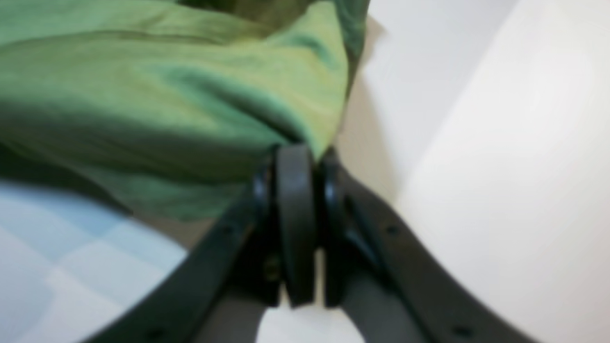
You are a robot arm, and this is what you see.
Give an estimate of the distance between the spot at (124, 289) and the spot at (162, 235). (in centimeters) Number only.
3.5
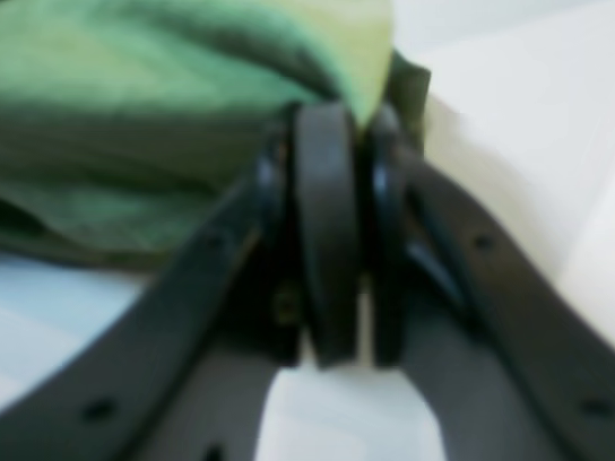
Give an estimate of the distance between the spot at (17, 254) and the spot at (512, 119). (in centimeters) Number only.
19.7
